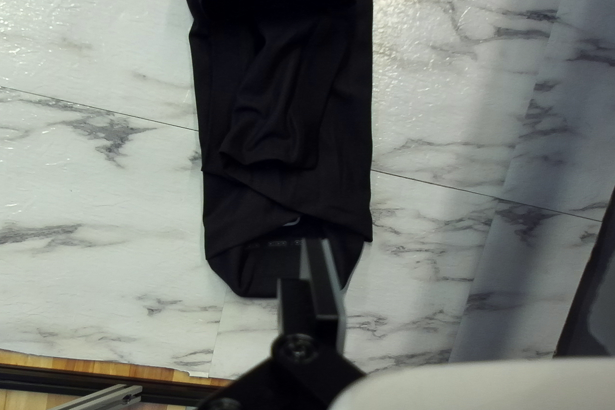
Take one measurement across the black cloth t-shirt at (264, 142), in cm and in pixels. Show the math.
Actual size ~ 18.7 cm
Edges: (200, 142), (371, 142)
Size in pixels = 371 - 200 = 171 px
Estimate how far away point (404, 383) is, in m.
0.077
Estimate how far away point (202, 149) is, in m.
0.526
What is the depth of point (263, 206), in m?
0.531
